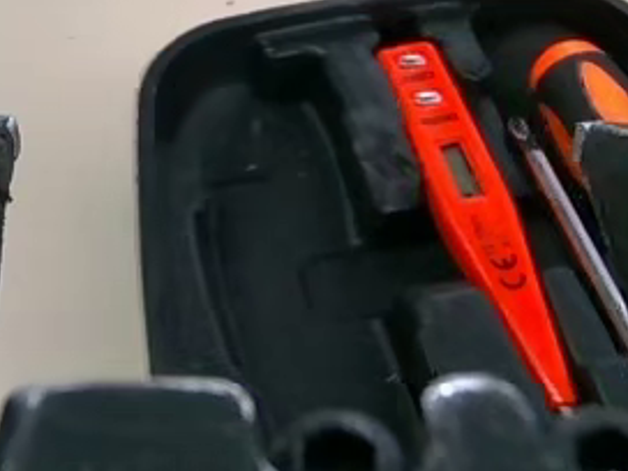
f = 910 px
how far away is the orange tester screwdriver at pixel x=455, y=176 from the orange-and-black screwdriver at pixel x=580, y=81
The orange tester screwdriver at pixel x=455, y=176 lies at a distance from the orange-and-black screwdriver at pixel x=580, y=81 of about 0.046 meters.
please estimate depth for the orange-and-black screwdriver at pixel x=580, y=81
Relative to the camera, the orange-and-black screwdriver at pixel x=580, y=81 sits at a depth of 0.238 meters.
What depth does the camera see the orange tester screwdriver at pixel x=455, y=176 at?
The orange tester screwdriver at pixel x=455, y=176 is at a depth of 0.222 meters.
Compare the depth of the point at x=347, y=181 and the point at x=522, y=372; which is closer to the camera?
Checking the point at x=347, y=181 against the point at x=522, y=372, the one with less depth is the point at x=522, y=372.
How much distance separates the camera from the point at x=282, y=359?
The distance between the lens and the point at x=282, y=359 is 0.206 meters.
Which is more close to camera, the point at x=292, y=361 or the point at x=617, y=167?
Of the two, the point at x=292, y=361 and the point at x=617, y=167, the one nearest the camera is the point at x=617, y=167.
